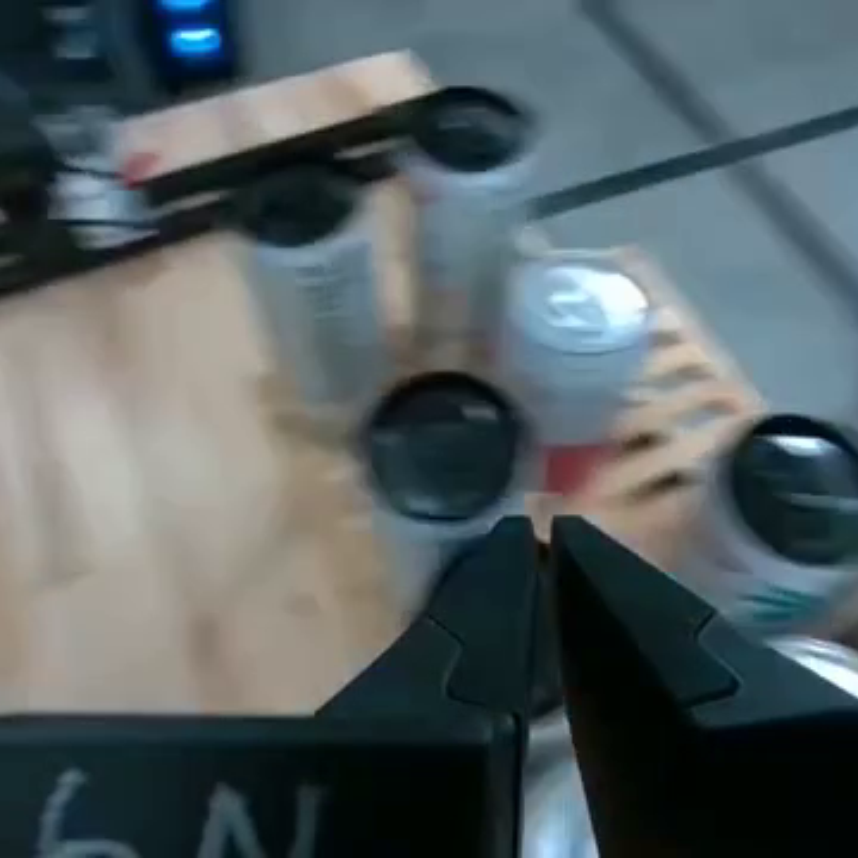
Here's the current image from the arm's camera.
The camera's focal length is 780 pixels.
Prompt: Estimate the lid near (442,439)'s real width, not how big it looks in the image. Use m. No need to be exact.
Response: 0.05 m.

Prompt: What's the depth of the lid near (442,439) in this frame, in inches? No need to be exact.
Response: 10 in.

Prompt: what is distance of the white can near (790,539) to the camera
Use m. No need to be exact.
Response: 0.23 m.

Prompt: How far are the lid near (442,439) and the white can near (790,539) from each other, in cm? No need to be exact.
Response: 11 cm.

